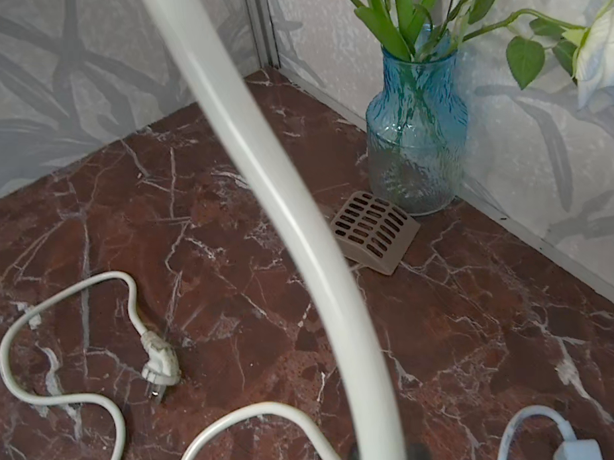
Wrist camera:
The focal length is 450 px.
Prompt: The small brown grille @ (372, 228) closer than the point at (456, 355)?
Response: no

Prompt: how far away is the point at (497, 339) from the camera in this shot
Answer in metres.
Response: roughly 0.447 m

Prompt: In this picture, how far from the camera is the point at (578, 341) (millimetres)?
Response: roughly 429 mm

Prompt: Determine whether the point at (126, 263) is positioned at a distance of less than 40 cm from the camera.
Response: no

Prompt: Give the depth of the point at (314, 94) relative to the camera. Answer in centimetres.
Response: roughly 76.0 cm

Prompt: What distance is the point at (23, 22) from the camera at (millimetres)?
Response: roughly 644 mm

